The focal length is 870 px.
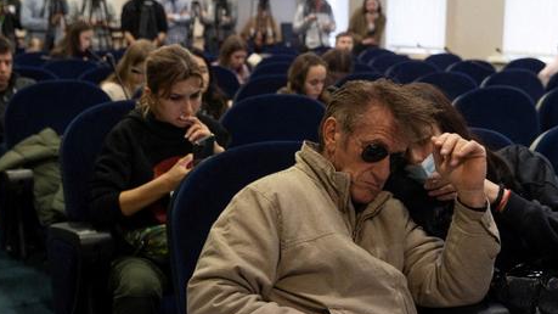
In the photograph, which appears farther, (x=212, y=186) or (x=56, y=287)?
(x=56, y=287)

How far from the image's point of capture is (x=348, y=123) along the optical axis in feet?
5.53

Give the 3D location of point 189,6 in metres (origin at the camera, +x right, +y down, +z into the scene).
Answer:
(-1.08, -1.80, 10.53)

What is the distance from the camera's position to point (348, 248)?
1630 millimetres

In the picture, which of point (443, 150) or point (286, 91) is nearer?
point (443, 150)

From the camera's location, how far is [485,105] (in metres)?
3.73

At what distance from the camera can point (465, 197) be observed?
1.67m

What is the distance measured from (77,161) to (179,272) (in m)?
0.97

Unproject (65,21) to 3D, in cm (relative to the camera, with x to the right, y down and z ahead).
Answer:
(-221, -140, 915)

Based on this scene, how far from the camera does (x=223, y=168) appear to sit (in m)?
1.95

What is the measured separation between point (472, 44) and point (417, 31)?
1442 millimetres

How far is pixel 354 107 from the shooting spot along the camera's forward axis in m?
1.68

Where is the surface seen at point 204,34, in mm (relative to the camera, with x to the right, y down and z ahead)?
(-872, -1440, 10325)

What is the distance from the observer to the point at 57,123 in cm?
380

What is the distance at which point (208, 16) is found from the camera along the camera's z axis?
393 inches

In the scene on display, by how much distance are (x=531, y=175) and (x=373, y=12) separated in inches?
309

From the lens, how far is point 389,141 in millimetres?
1672

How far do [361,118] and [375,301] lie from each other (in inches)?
13.8

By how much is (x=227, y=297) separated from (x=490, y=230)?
0.54m

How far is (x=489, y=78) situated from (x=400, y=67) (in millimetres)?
1036

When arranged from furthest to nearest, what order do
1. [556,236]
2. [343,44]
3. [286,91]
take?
[343,44], [286,91], [556,236]

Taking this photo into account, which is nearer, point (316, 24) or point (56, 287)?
point (56, 287)

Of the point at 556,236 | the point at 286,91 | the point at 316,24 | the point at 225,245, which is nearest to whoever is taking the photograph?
the point at 225,245
